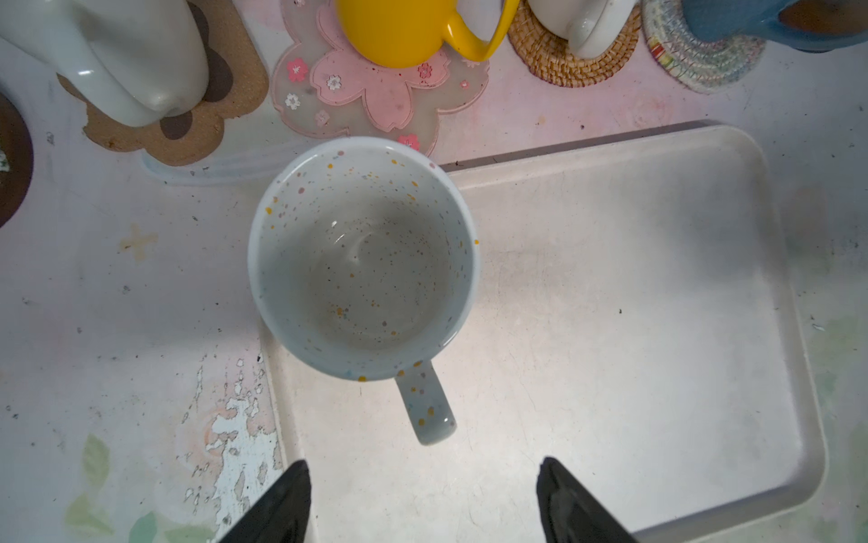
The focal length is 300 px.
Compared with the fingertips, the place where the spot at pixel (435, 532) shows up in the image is lower.
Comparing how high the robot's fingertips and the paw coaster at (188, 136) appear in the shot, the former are lower.
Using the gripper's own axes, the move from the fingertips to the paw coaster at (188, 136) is 156 millimetres left, 81 millimetres up and 159 millimetres forward.
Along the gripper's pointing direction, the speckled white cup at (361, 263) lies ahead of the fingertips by 128 millimetres.
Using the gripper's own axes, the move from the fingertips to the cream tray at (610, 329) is 137 millimetres right, 39 millimetres down and 125 millimetres forward.
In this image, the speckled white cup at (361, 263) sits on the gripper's left.
